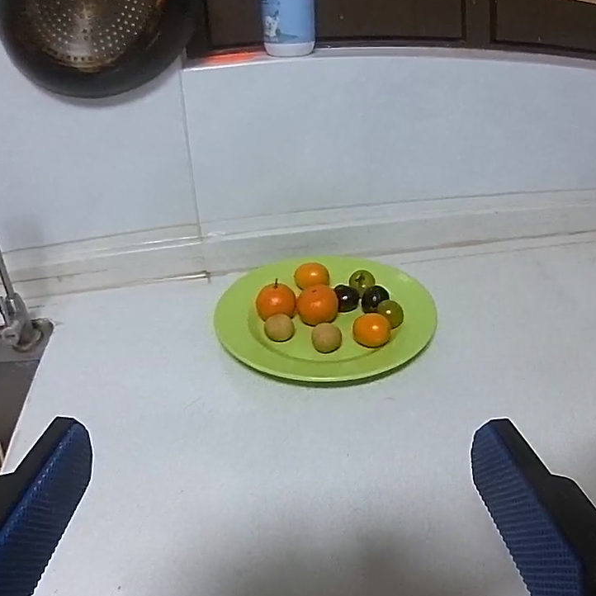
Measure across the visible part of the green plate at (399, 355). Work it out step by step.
True size: about 21.7 cm
Opposite edges: (212, 324), (436, 317)
Size in the image = sqrt((436 - 212)^2 + (324 - 317)^2) = 224 px
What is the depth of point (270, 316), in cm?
48.0
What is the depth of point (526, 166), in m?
0.61
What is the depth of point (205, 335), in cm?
50.2
